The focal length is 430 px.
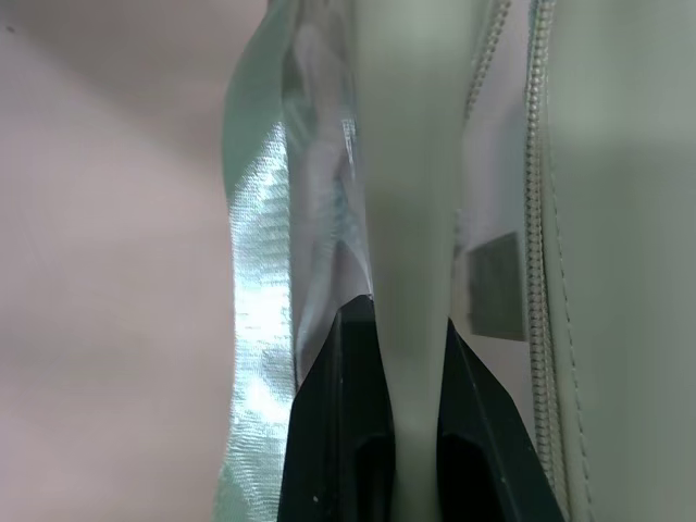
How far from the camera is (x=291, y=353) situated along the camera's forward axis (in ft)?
0.298

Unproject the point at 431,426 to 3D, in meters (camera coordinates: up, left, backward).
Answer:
(-0.023, -0.012, -0.059)

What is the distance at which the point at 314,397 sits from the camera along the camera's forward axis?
6.3cm

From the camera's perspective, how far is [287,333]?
9.1cm

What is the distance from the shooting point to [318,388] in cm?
6.4

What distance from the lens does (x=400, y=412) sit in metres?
0.060

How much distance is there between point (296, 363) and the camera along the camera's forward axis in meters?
0.091

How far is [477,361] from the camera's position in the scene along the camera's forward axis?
6.7 centimetres

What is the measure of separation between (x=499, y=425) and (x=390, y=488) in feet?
0.057

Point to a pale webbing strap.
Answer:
(405, 218)

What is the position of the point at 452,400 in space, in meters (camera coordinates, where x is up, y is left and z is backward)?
(-0.020, -0.016, -0.061)

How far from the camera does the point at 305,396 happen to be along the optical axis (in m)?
0.063
